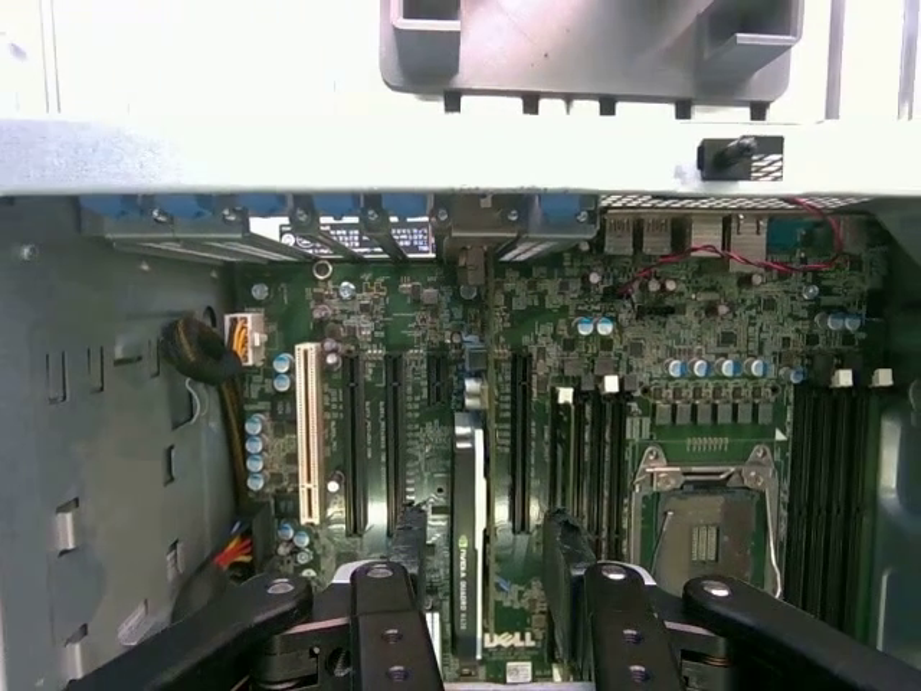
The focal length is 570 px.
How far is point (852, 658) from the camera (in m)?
0.08
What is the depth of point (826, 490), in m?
0.29
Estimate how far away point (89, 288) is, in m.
0.17
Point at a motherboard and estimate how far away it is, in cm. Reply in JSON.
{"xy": [596, 385], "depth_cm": 27.2}
